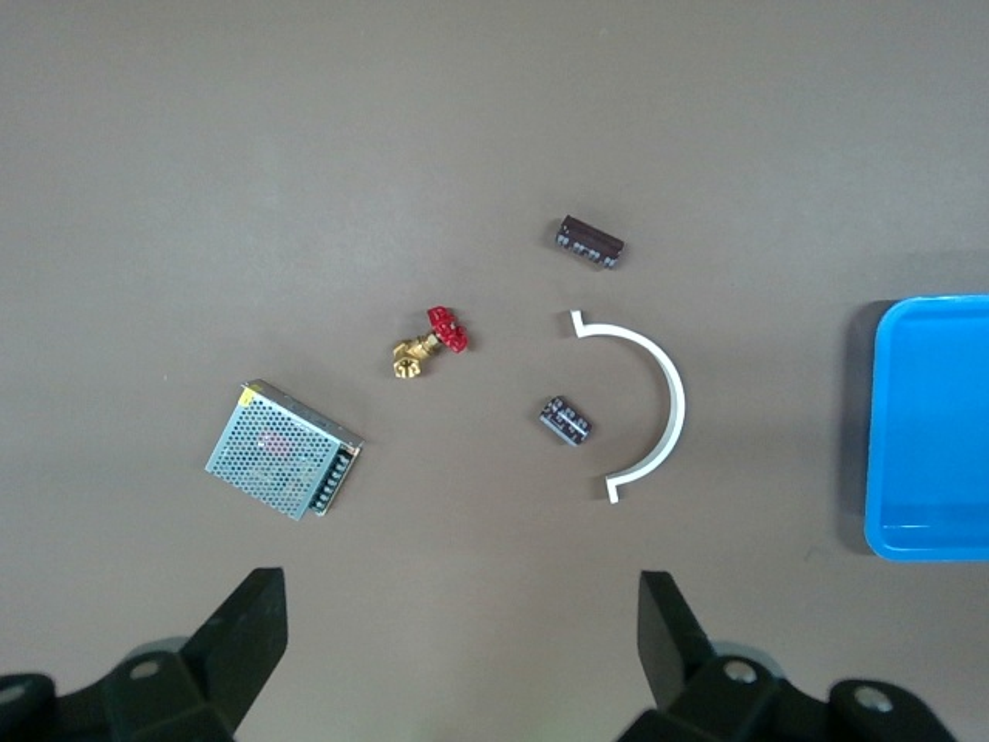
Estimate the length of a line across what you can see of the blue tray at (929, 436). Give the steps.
Actual span ~ 26.3 cm
Edge pixels: (927, 297), (927, 560)
Apparent span = 560 - 297 = 263 px
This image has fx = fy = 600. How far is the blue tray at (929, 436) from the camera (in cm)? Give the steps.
Depth = focal length * actual span / apparent span = 600 * 26.3 / 263 = 60.0 cm
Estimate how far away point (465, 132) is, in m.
0.581
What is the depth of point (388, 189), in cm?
59.2
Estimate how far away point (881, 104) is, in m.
0.564
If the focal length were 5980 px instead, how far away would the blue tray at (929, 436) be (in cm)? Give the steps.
Depth = focal length * actual span / apparent span = 5980 * 26.3 / 263 = 598.0 cm
